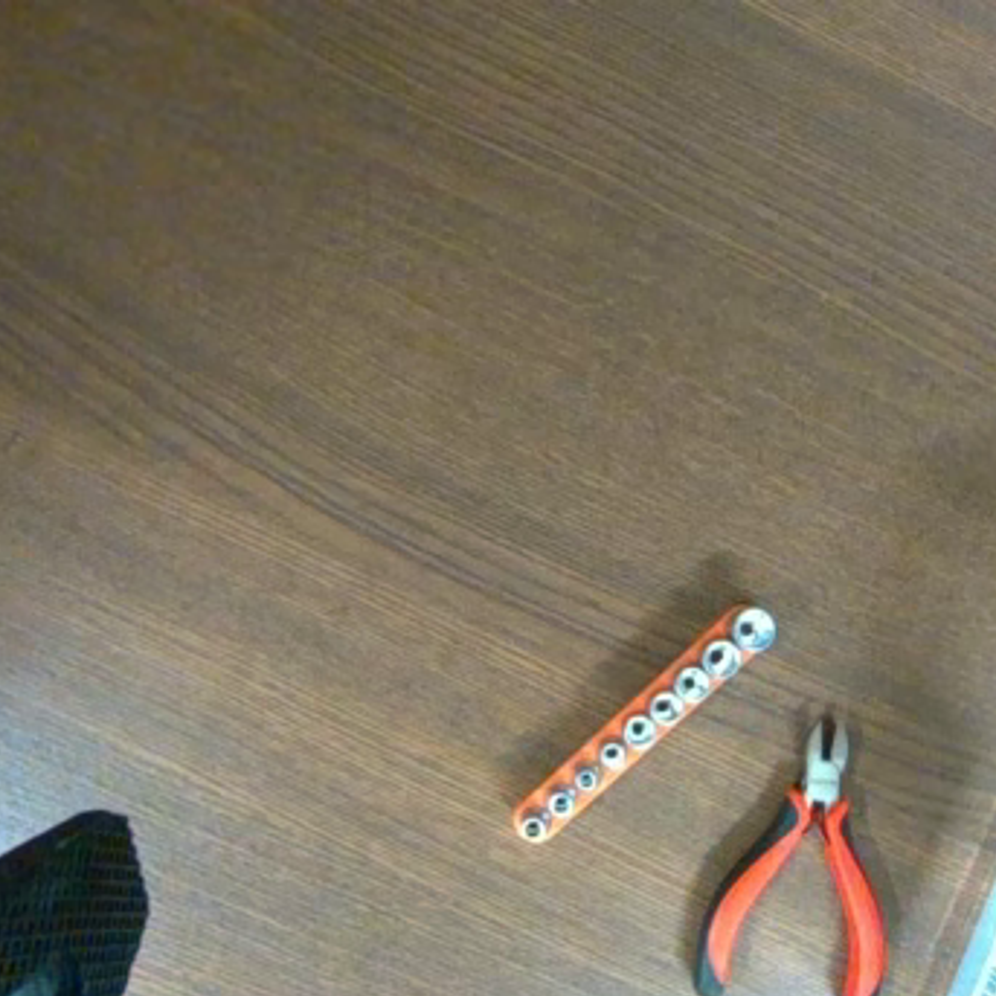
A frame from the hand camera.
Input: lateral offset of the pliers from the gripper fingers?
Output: 83 millimetres to the right or so.
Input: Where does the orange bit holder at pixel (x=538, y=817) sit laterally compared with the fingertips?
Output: My estimate is 21 millimetres to the left.
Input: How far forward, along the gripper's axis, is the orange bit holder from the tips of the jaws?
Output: Estimated 196 millimetres.
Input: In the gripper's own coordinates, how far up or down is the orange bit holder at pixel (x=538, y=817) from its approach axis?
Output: Go 180 millimetres down.
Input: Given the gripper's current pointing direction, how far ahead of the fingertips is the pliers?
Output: That'd be 203 millimetres.
